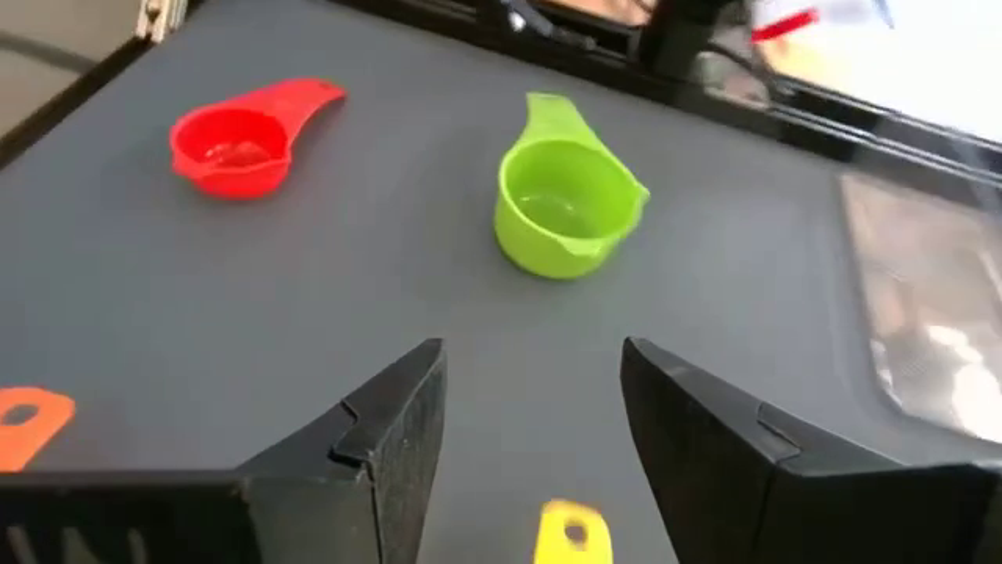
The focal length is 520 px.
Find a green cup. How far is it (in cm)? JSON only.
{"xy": [567, 202], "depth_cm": 33.3}
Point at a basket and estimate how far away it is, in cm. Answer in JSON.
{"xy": [924, 298], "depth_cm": 34.7}
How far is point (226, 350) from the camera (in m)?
0.248
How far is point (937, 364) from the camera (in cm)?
31.9
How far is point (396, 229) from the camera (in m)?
0.307
